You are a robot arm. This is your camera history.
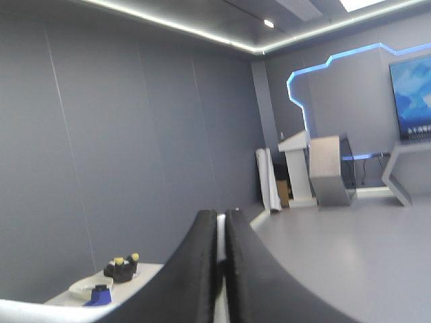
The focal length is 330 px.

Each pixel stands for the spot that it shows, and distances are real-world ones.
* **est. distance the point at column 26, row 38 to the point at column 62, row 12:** 24 centimeters.
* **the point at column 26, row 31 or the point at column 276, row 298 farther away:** The point at column 26, row 31.
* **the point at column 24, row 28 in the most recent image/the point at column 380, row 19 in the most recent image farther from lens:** The point at column 380, row 19 in the most recent image.
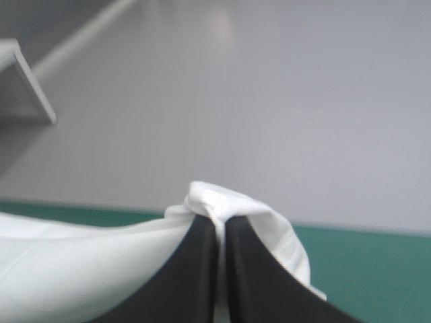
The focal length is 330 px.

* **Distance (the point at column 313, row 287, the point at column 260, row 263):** 42 centimeters.
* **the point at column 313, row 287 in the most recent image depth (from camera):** 45 centimeters.
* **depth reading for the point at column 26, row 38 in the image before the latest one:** 142 centimeters.
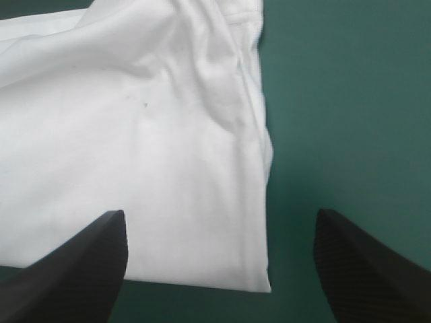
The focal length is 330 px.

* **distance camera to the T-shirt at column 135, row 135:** 25 centimeters.
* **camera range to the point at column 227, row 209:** 23 centimeters.
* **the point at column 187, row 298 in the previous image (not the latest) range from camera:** 7 centimeters.
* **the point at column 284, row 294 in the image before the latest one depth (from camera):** 7 centimeters.
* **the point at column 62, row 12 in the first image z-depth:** 157 centimeters.
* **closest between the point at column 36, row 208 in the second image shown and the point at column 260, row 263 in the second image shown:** The point at column 260, row 263 in the second image shown.
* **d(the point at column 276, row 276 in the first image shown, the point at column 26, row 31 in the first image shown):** 165 centimeters.
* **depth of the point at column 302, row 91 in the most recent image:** 23 centimeters.
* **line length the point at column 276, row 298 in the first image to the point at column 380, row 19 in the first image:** 292 centimeters.
